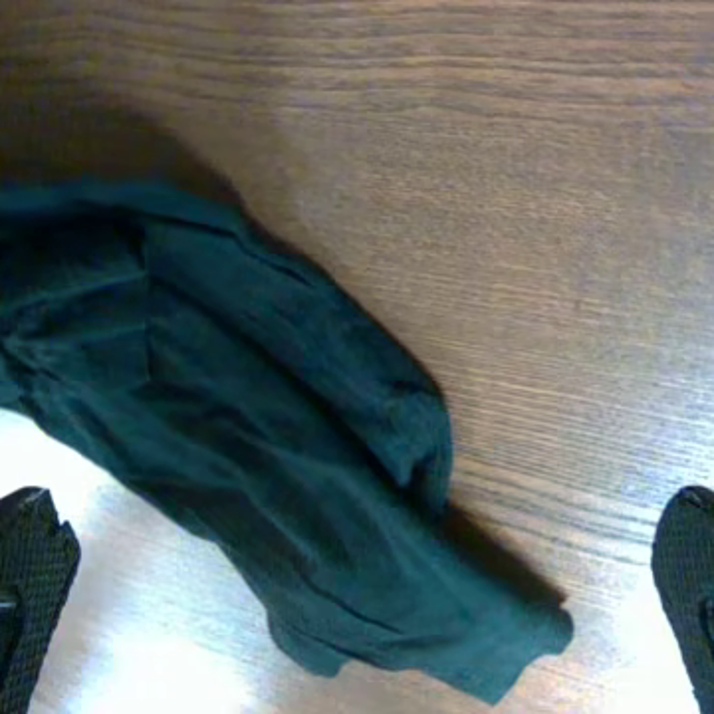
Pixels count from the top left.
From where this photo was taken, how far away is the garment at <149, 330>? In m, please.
The garment at <149, 330> sits about 0.294 metres away.
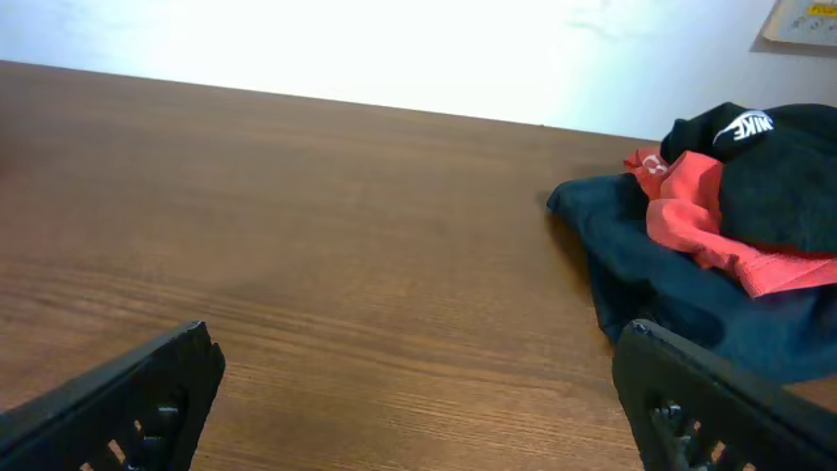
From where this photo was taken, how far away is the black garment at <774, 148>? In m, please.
The black garment at <774, 148> sits about 0.291 metres away.
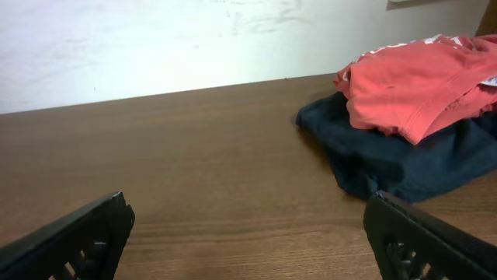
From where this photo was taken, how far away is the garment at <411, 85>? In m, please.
The garment at <411, 85> sits about 0.287 metres away.
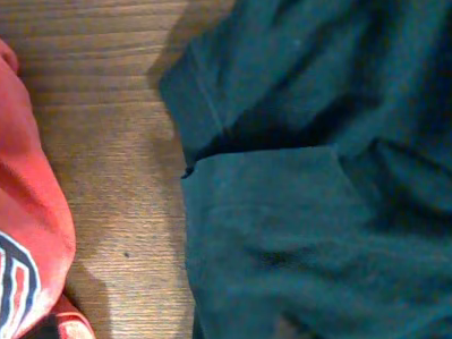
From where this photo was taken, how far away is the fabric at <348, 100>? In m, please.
The fabric at <348, 100> sits about 0.157 metres away.
